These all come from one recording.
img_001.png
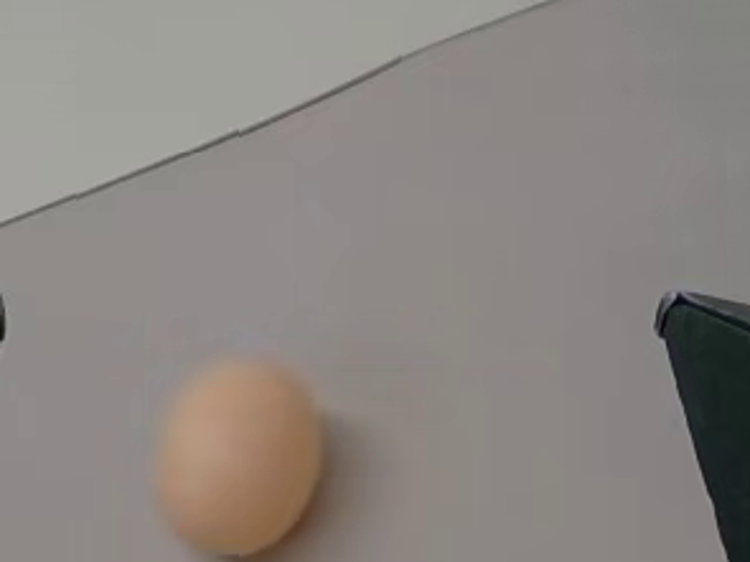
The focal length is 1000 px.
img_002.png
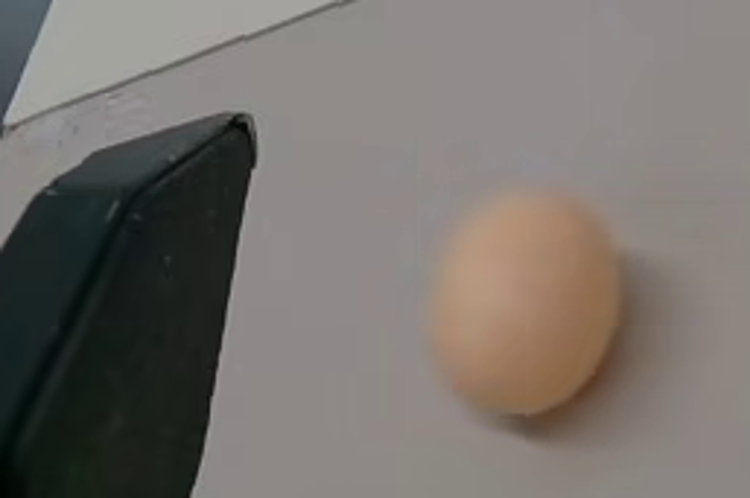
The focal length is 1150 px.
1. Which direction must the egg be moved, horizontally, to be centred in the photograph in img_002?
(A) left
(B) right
A
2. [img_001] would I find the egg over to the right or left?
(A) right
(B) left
B
